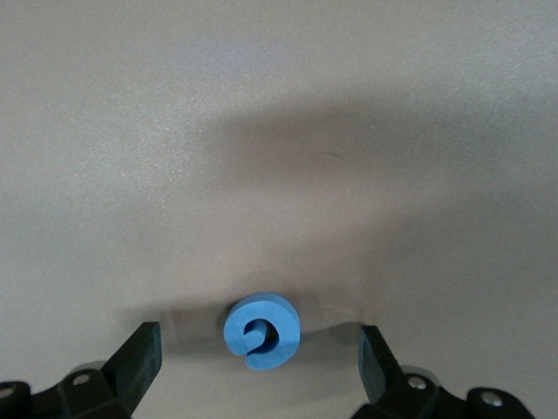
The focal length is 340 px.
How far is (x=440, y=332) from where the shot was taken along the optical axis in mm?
147

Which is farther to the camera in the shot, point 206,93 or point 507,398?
point 206,93

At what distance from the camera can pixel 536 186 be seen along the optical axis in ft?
0.436

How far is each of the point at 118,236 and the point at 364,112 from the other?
0.113 m

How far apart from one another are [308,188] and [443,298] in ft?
0.246

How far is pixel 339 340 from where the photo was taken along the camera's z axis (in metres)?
0.149

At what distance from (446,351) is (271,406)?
8.4 centimetres

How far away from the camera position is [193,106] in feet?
0.429

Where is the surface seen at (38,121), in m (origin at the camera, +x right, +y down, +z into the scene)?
(-0.097, -0.036, 0.134)

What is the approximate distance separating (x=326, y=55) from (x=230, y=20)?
3.8 centimetres

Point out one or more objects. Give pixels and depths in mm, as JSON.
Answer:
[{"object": "blue letter", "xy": [260, 330], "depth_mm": 144}]

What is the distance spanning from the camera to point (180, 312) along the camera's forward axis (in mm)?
149

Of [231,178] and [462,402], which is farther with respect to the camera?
[231,178]

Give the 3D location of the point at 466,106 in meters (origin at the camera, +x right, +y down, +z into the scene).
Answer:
(0.070, -0.041, 0.128)

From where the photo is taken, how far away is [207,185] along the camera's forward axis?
137mm

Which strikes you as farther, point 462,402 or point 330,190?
point 330,190

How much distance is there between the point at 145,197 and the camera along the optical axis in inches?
5.46

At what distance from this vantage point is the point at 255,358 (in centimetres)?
14.6
